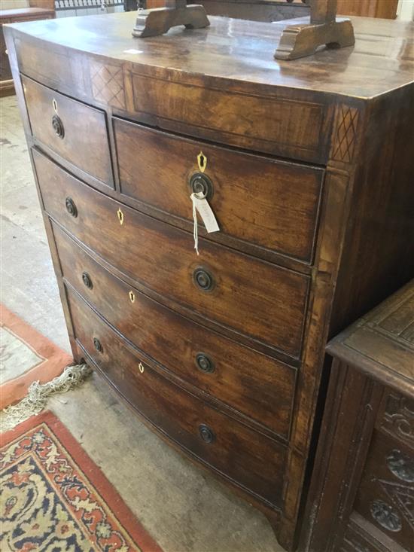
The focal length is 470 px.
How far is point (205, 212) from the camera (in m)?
0.793
